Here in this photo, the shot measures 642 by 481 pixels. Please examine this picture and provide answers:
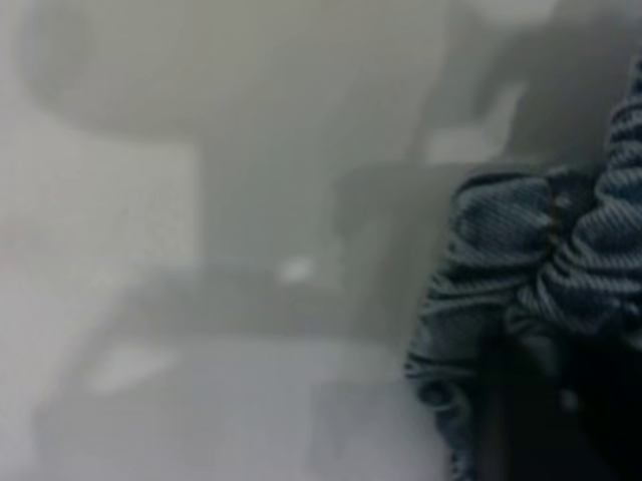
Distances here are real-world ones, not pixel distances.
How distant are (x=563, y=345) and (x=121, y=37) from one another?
100mm

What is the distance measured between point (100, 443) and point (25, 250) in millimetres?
41

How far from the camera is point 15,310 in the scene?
0.372ft

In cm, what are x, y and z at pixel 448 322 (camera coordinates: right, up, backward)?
(2.4, -1.5, -12.4)

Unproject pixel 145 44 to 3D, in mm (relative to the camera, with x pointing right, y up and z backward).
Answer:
(-33, 37, -113)

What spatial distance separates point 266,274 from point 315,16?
51 mm

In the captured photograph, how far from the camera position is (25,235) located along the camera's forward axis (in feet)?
0.366

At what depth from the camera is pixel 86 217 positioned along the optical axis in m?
0.116

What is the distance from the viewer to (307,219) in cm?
12.2

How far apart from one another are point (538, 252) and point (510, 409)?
0.113 ft

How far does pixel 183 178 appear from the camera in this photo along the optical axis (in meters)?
0.118

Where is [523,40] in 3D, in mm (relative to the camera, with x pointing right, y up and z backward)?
(40, 42, -127)

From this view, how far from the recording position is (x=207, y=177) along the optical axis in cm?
11.9

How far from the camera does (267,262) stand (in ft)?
0.406

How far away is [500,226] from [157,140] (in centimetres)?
6.8

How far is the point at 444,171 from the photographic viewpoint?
0.419ft

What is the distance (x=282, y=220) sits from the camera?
0.122 meters

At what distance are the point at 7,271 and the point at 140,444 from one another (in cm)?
4.3
